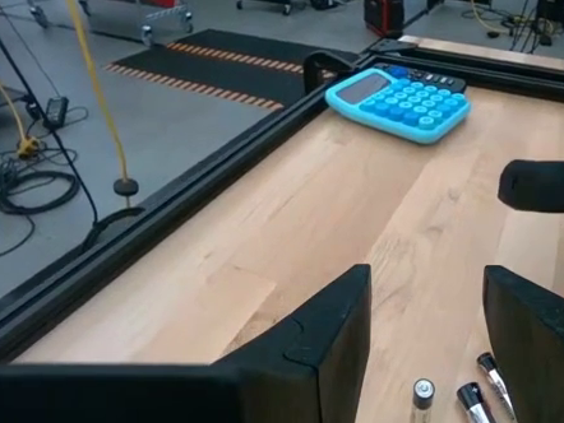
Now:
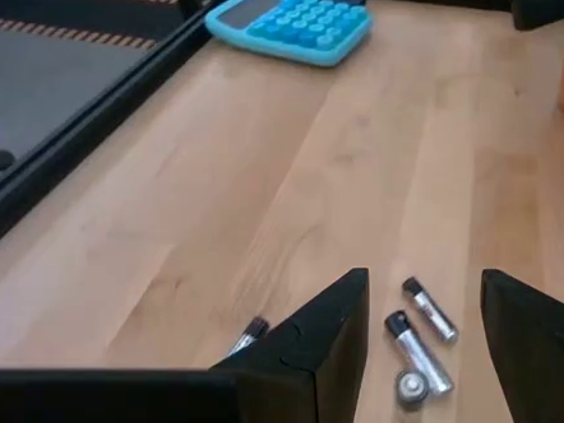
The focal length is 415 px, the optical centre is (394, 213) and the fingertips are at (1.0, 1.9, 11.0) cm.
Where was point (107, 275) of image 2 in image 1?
[217, 303]
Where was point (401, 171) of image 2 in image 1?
[485, 248]
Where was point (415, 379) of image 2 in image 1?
out of view
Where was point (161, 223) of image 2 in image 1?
[266, 265]
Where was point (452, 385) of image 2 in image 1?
out of view
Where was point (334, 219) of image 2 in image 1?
[420, 284]
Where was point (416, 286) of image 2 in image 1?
[491, 361]
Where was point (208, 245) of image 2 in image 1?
[304, 290]
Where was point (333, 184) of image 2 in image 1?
[422, 251]
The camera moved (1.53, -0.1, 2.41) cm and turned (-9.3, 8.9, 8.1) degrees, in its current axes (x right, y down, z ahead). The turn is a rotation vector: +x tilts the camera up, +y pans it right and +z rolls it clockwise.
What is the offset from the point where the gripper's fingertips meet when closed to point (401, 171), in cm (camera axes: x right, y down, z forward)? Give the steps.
In image 1: (485, 248)
Lens distortion: small
With the camera's turn undone = (485, 248) rotated by (9.3, -8.9, -8.1) degrees = (419, 172)
Parallax in x = 419 - 401 = 18 px
Pixels from centre = 419 - 394 = 25 px
Depth = (focal length * move right - pixels from centre * move ahead) / parallax = (415 * 1.53 - 25 * 2.41) / 18 = (634.95 - 60.25) / 18 = 574.7 / 18 = 31.9 cm
Right of the camera = (x - centre x) * depth / focal length = (401 - 394) * 31.9 / 415 = 0.5 cm
Down from the camera = (y - centre y) * depth / focal length = (171 - 213) * 31.9 / 415 = -3.2 cm
From the fingertips = (right, down, depth) - fingertips = (0.5, -3.2, 31.9) - (1.0, 1.9, 11.0) = (-0.5, -5.1, 20.9) cm
Would closing now pinch that exact spot? no
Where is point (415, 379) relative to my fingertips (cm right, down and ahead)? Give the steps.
In image 1: out of view, so can't triangulate
Estimated depth ≈ 21.0 cm
Right of the camera = (x - centre x) * depth / focal length = (415 - 394) * 21.0 / 415 = 1.1 cm
Down from the camera = (y - centre y) * depth / focal length = (379 - 213) * 21.0 / 415 = 8.4 cm
From the fingertips = (right, down, depth) - fingertips = (1.1, 8.4, 21.0) - (1.0, 1.9, 11.0) = (0.1, 6.5, 10.0) cm
Would closing now pinch that exact spot? no
